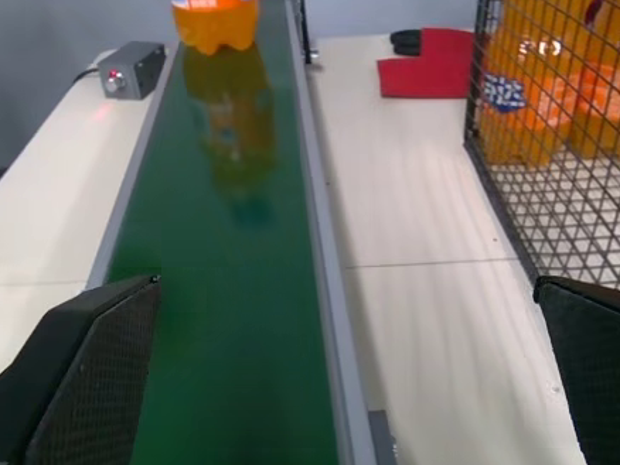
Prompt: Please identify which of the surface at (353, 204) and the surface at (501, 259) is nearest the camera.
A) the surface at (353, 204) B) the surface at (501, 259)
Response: B

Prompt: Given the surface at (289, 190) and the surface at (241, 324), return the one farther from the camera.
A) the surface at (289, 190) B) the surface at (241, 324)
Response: A

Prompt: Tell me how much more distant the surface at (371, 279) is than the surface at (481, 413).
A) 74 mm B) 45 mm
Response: A

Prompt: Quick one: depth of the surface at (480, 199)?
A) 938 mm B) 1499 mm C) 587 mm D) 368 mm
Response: D

